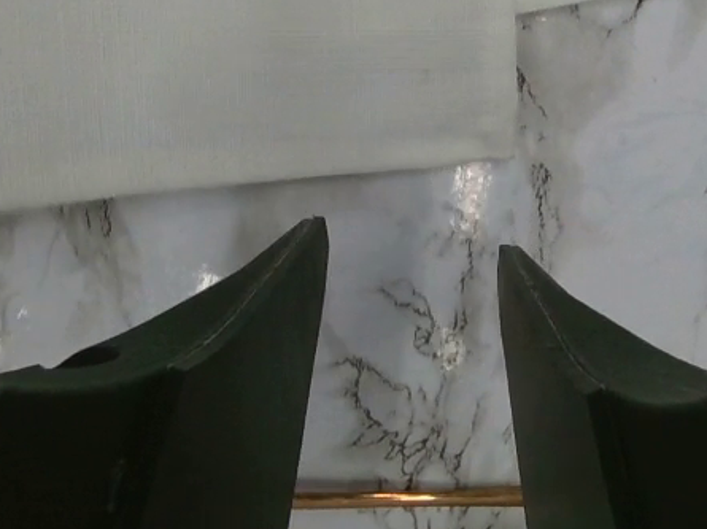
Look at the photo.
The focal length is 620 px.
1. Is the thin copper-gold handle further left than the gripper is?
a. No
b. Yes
a
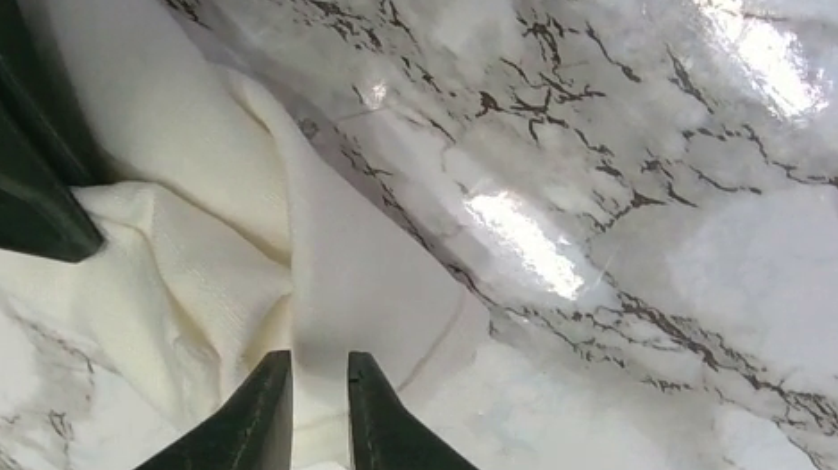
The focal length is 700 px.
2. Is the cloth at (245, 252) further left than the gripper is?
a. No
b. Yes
b
